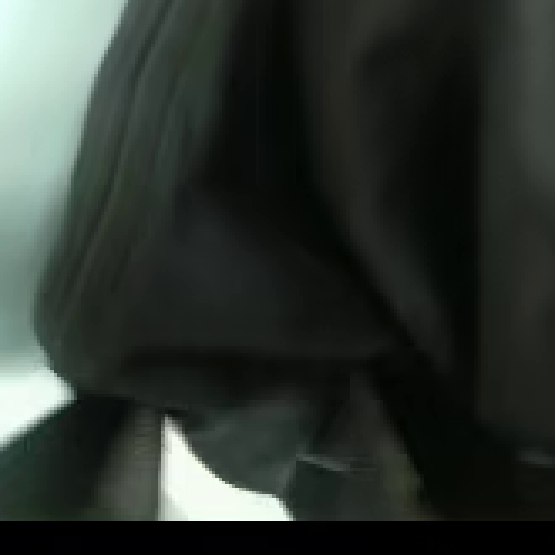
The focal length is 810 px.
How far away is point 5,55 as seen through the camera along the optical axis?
117 millimetres

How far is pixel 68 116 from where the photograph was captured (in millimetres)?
130

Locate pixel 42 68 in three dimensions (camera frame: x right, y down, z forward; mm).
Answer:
(-36, -32, 122)

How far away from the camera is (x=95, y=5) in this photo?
0.123 m

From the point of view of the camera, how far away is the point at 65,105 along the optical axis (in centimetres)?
12.8

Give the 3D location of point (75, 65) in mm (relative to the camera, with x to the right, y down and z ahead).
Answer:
(-32, -33, 126)

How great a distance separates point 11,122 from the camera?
0.406 feet

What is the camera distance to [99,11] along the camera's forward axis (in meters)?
0.123

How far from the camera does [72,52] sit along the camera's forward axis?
12.4 cm

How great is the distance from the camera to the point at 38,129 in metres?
0.127

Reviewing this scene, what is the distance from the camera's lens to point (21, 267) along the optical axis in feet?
0.458

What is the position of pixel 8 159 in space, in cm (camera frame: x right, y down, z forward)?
(-4.2, -1.9, 12.7)
